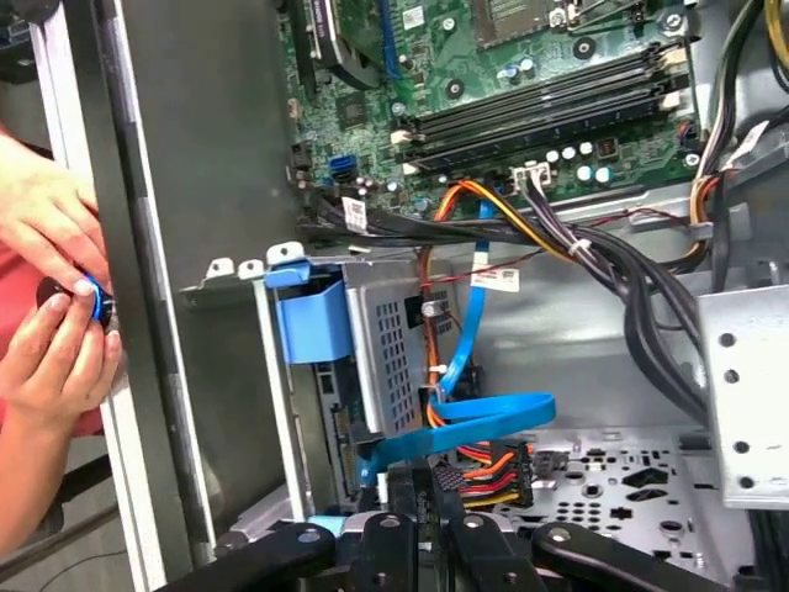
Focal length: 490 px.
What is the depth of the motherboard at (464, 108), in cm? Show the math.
Real span ≈ 25.1 cm
Edge pixels: (289, 108), (695, 108)
Span in pixels = 695 - 289 = 406 px
Distance = focal length × real span / span in pixels = 490 × 25.1 / 406 = 30.3 cm
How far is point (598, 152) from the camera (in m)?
0.266
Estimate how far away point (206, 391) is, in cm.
24.0
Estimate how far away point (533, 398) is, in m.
0.194
